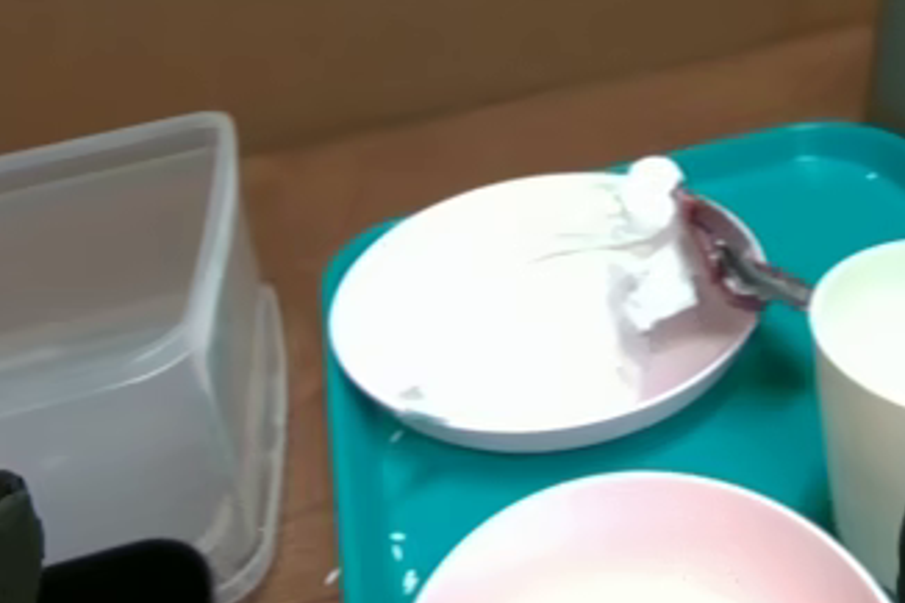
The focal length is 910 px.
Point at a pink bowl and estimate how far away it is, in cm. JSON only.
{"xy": [642, 573], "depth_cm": 25.7}
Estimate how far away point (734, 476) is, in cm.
31.2
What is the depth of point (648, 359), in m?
0.37
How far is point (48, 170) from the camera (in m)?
0.39
